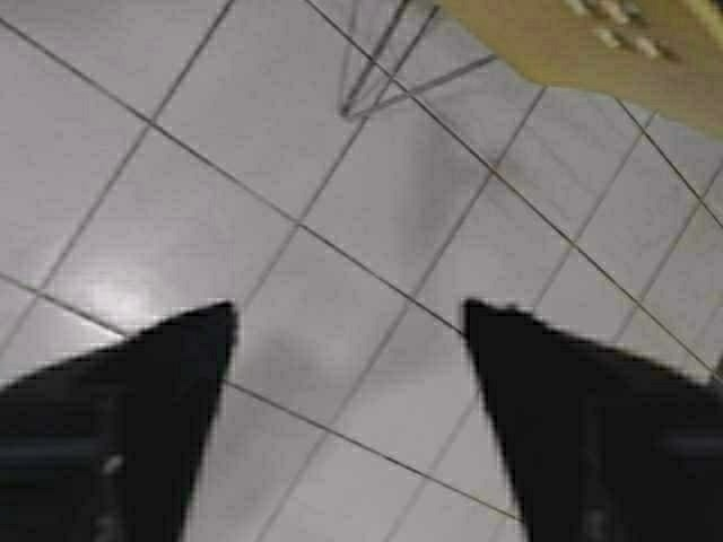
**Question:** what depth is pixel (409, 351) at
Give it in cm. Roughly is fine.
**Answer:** ~116 cm

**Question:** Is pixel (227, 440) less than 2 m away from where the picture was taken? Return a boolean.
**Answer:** true

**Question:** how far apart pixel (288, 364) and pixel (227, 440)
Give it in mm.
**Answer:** ~136 mm

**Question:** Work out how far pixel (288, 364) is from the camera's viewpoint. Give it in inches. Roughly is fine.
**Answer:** ~42 in

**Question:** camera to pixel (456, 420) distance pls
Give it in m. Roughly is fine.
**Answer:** ~1.24 m

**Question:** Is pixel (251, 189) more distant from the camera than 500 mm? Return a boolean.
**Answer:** true

